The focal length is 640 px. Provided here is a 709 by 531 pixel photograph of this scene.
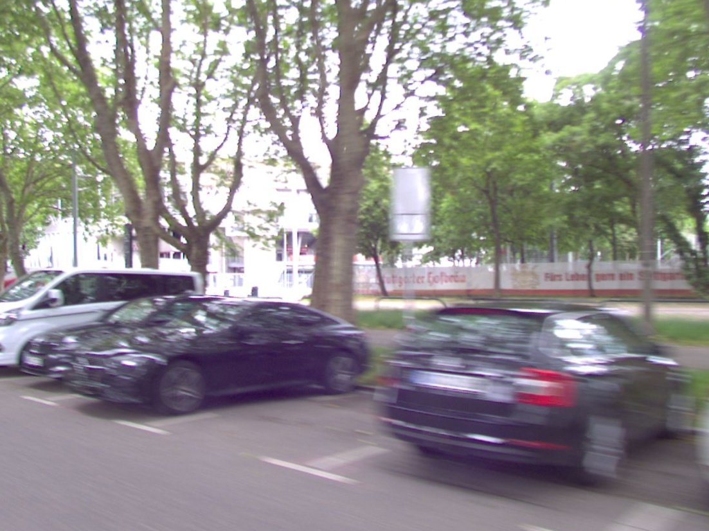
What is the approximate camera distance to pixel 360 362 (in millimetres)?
9848

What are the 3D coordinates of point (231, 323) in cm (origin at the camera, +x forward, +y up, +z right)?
(1006, -90, -197)

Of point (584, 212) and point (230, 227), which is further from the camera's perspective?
point (584, 212)

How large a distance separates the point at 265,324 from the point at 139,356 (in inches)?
127

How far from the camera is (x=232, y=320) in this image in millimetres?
10126

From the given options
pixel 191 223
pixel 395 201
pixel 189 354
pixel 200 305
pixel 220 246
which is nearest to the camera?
pixel 189 354

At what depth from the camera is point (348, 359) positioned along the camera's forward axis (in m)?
9.74

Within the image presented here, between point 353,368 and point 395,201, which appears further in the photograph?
point 395,201

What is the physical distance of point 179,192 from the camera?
26.2m

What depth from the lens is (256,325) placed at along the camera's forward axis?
8451mm

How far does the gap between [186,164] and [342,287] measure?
926 inches

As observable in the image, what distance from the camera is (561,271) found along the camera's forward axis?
135ft

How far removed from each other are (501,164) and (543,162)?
585 cm

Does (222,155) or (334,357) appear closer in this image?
(334,357)

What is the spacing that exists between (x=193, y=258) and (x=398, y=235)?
58.3ft

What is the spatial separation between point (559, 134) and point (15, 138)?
34.7 m

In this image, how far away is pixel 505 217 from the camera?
4397cm

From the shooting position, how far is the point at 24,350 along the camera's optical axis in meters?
9.37

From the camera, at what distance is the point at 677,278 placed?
122 ft

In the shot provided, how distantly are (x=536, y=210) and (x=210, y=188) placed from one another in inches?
918

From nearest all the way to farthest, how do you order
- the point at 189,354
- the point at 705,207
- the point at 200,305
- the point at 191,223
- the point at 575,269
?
1. the point at 189,354
2. the point at 200,305
3. the point at 191,223
4. the point at 705,207
5. the point at 575,269

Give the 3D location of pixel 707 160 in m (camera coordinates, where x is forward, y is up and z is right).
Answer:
(35.26, 5.38, 18.47)

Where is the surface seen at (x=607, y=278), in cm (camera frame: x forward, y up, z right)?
(3942, -76, 1502)
